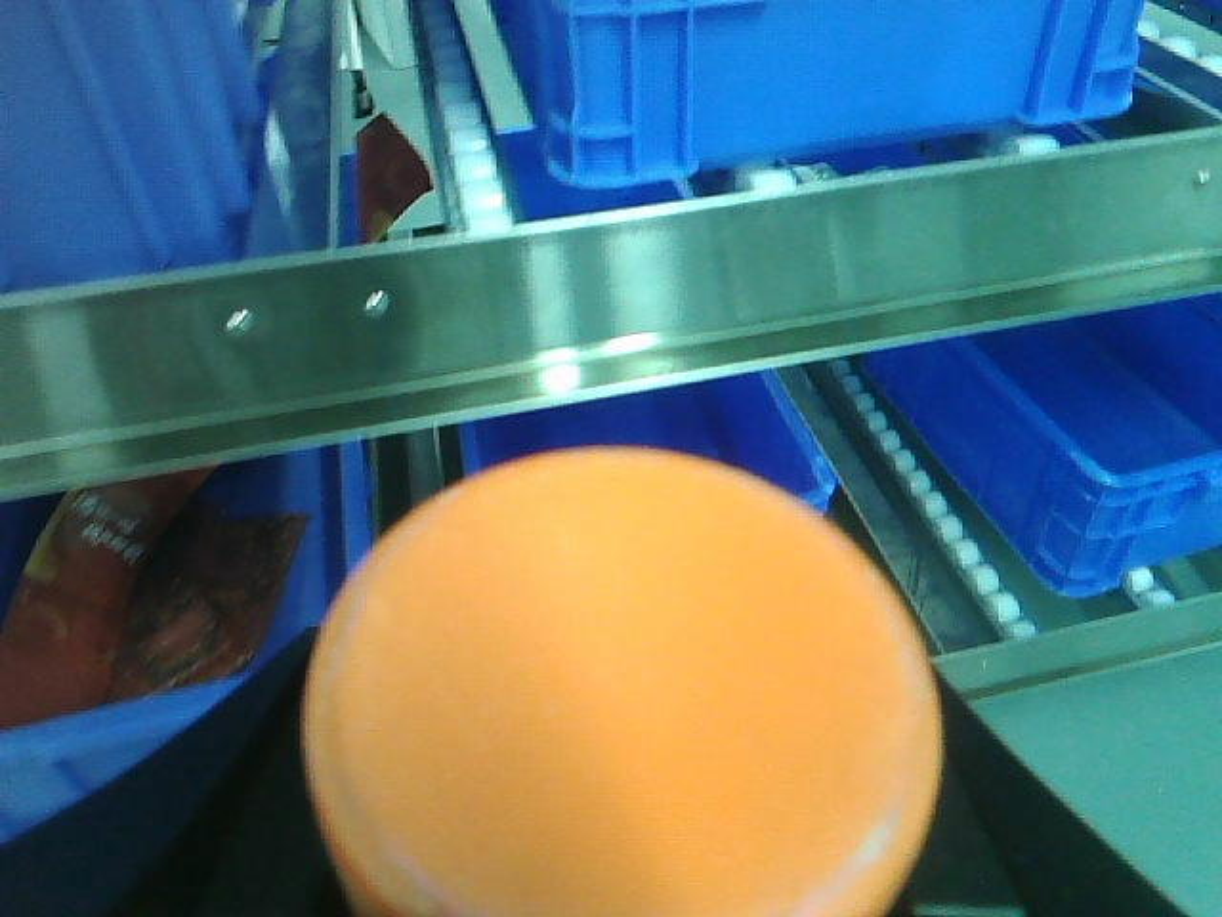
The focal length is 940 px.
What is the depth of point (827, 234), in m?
0.472
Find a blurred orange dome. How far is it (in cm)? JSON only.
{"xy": [623, 688], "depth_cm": 7.9}
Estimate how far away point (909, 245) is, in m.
0.496
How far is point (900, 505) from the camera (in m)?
0.993
